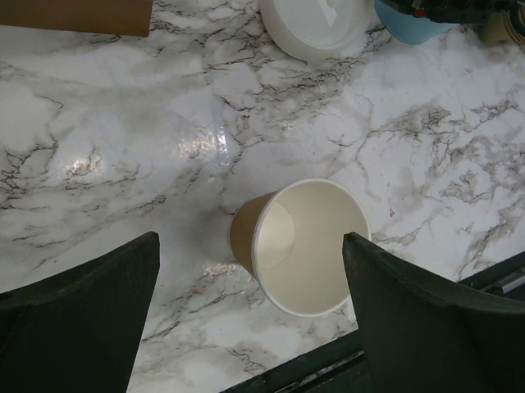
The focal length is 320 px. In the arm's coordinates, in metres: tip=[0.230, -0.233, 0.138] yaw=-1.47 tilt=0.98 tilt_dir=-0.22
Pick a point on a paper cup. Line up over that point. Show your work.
Paper cup: pixel (287, 232)
Where the gripper would land: (192, 228)
Offset right in the image: about 0.085 m
Offset up in the image: about -0.006 m
Image right, in the arm's axes = (cos(yaw), sin(yaw)) = (cos(-1.47), sin(-1.47)) = (0.101, -0.995)
Image up, in the arm's axes = (-sin(yaw), cos(yaw)) = (0.995, 0.101)
Move = offset right * image right + offset up * image up = 0.085 * (0.101, -0.995) + (-0.006) * (0.995, 0.101) = (0.003, -0.085) m
New position = tip + move = (0.230, -0.233) + (0.003, -0.085) = (0.233, -0.318) m
Length of the move = sqrt(0.003^2 + (-0.085)^2) = 0.085 m
Lined up before moving (within 0.02 m)? 0.085 >= 0.02, so no
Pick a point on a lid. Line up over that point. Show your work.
Lid: pixel (310, 29)
Where the gripper would land: (192, 228)
Offset right in the image: about 0.088 m
Offset up in the image: about 0.166 m
Image right, in the arm's axes = (cos(yaw), sin(yaw)) = (cos(-1.47), sin(-1.47)) = (0.101, -0.995)
Image up, in the arm's axes = (-sin(yaw), cos(yaw)) = (0.995, 0.101)
Move = offset right * image right + offset up * image up = 0.088 * (0.101, -0.995) + 0.166 * (0.995, 0.101) = (0.174, -0.071) m
New position = tip + move = (0.230, -0.233) + (0.174, -0.071) = (0.404, -0.304) m
Length of the move = sqrt(0.174^2 + (-0.071)^2) = 0.188 m
Lined up before moving (within 0.02 m)? 0.188 >= 0.02, so no
